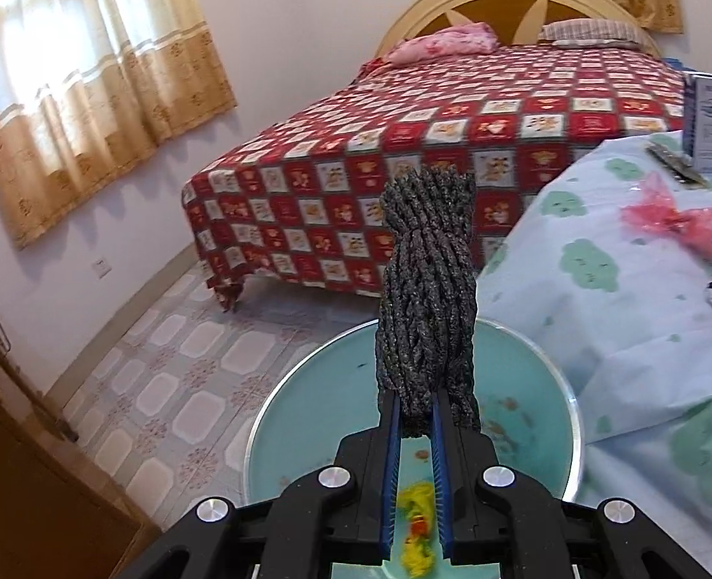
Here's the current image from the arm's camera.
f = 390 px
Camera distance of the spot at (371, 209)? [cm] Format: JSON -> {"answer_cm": 91.9}
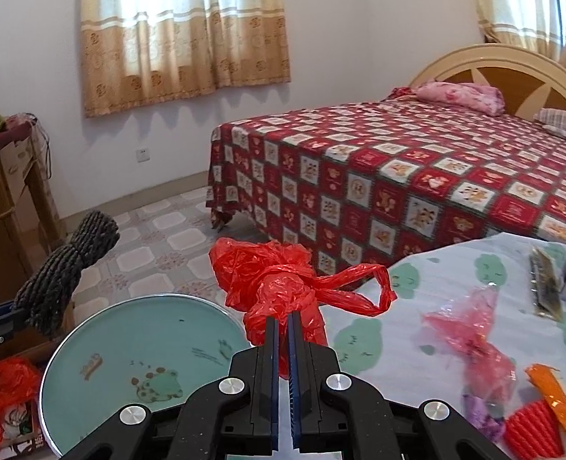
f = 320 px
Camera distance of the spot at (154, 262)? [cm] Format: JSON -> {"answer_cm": 145.2}
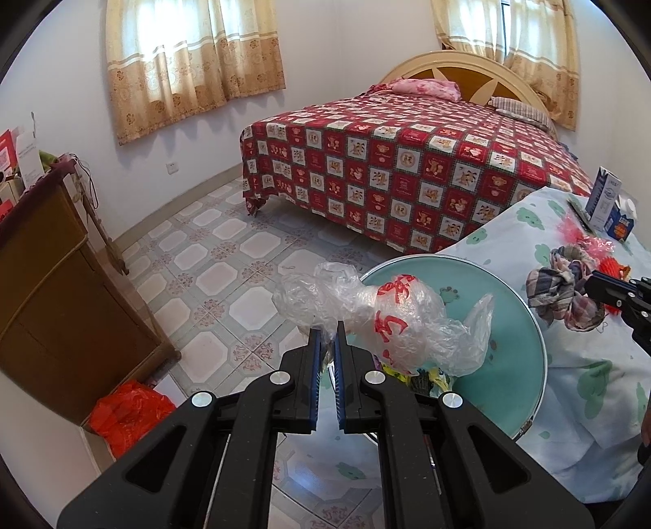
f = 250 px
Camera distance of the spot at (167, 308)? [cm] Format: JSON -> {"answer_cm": 100.9}
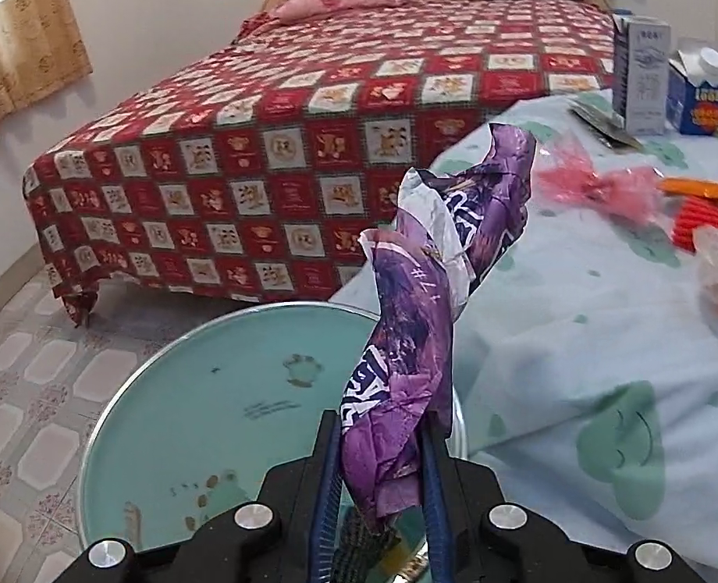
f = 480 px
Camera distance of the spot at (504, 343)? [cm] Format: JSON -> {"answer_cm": 24.1}
